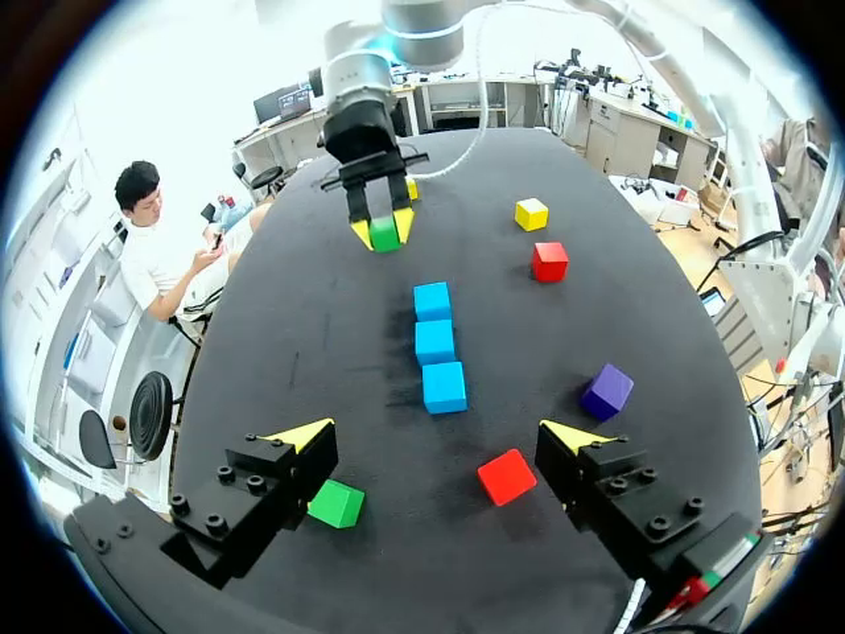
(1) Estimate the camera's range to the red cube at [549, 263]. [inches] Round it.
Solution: approx. 10 in
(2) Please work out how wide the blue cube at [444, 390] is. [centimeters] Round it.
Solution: approx. 3 cm
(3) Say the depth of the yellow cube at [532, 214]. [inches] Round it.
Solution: approx. 12 in
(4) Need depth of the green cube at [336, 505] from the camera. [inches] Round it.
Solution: approx. 6 in
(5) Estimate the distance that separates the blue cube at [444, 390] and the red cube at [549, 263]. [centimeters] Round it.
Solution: approx. 17 cm
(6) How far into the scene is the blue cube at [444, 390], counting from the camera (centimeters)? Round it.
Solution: approx. 20 cm
